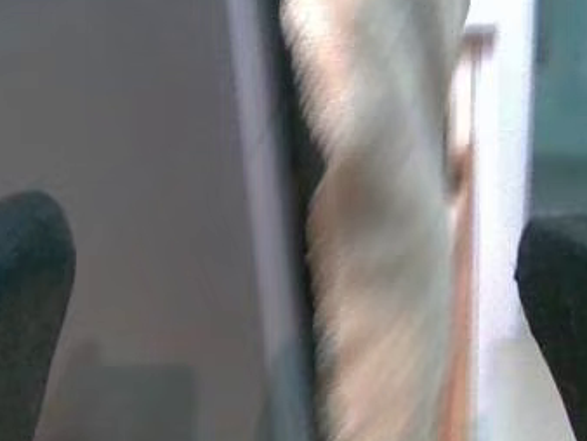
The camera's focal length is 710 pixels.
From the lens, the cloth located at [374, 191] is about 23.2 centimeters away.
The distance between the lens and the spot at pixel [546, 228] is 9.8 centimeters.
Seen from the camera, the spot at pixel [311, 327] lies at a depth of 24.8 centimeters.
The range from the camera to the spot at pixel [212, 84] is 21.1 centimeters.
The depth of the spot at pixel [539, 334] is 9.9 centimeters.
Of the spot at pixel [263, 346] and the spot at pixel [82, 56], nearest the camera position is the spot at pixel [82, 56].
In camera coordinates, the spot at pixel [306, 276] has a depth of 23.6 centimeters.
